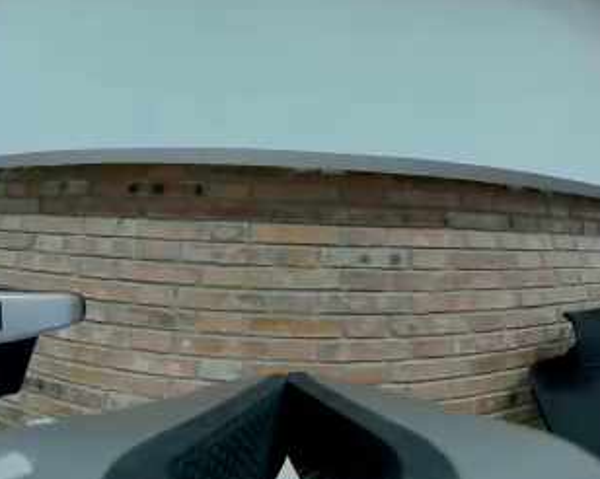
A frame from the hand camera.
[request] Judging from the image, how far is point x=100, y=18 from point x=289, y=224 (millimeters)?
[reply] about 965 millimeters
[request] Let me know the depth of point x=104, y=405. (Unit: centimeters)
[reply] about 65.4 centimeters
